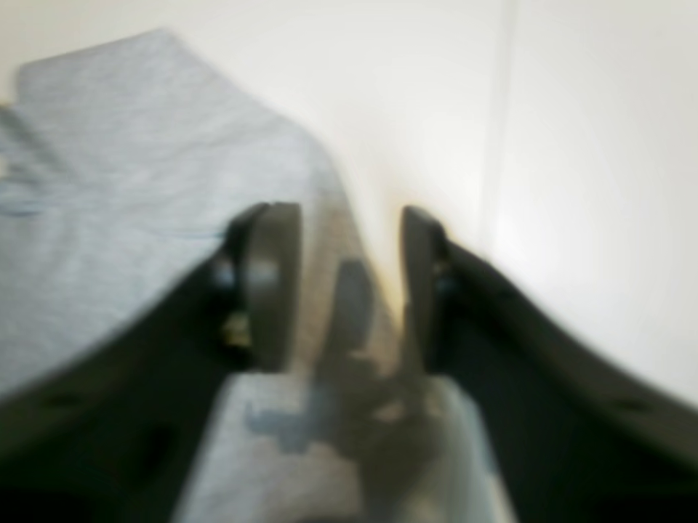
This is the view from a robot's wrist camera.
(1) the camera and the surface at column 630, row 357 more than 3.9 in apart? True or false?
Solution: True.
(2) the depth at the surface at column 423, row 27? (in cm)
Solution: 20.8
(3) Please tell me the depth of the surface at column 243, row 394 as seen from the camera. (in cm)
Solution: 22.4
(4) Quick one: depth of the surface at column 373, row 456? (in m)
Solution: 0.211
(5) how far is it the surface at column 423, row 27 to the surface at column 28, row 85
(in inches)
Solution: 10.1
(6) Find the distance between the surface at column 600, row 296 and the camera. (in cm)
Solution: 19.1
